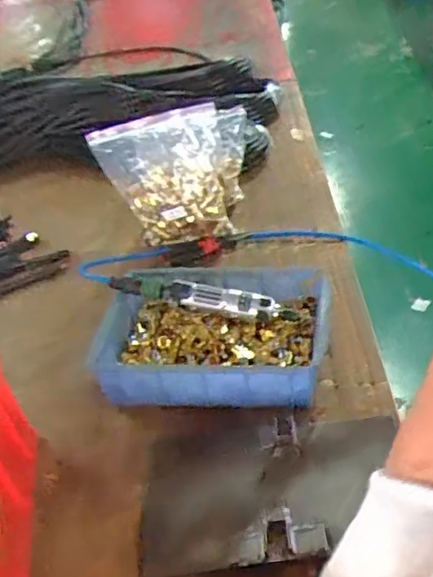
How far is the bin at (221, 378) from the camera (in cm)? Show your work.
Edge pixels: (91, 345), (328, 343)
Physical size ~ 32.4 cm
Size in pixels = sqrt((328 - 91)**2 + (345 - 343)**2) = 237 px
Focal length ~ 560 px
Depth = focal length * physical size / size in pixels = 560 * 32.4 / 237 = 76.6 cm
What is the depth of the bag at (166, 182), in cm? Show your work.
Edge pixels: (109, 182), (269, 139)
Physical size ~ 27.4 cm
Size in pixels = sqrt((269 - 109)**2 + (182 - 139)**2) = 166 px
Depth = focal length * physical size / size in pixels = 560 * 27.4 / 166 = 92.4 cm
